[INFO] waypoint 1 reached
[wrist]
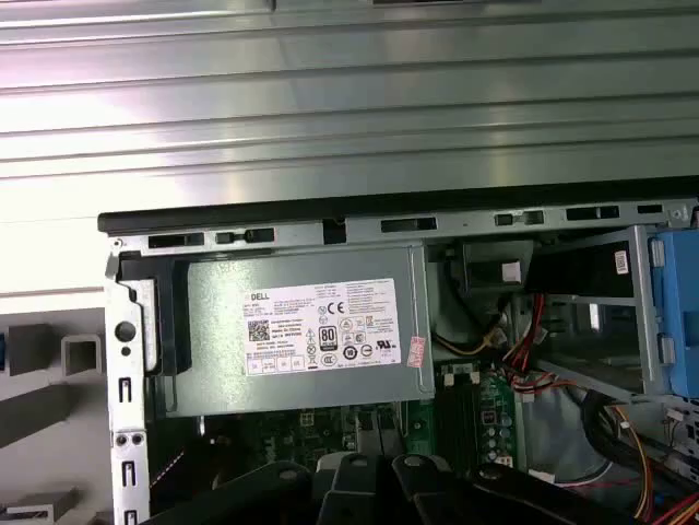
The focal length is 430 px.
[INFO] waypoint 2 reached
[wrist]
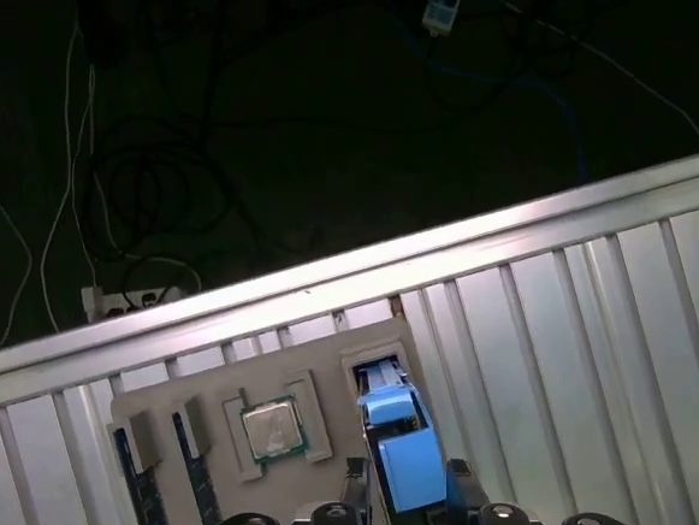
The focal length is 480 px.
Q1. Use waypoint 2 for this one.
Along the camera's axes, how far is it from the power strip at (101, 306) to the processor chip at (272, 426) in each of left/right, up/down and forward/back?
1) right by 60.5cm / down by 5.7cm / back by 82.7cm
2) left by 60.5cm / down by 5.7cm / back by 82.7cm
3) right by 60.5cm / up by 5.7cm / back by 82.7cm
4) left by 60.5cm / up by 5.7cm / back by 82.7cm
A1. 1

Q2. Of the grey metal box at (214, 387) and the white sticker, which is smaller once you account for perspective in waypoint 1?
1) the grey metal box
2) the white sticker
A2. 2

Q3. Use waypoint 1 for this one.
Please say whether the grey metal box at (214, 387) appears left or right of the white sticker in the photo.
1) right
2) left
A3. 2

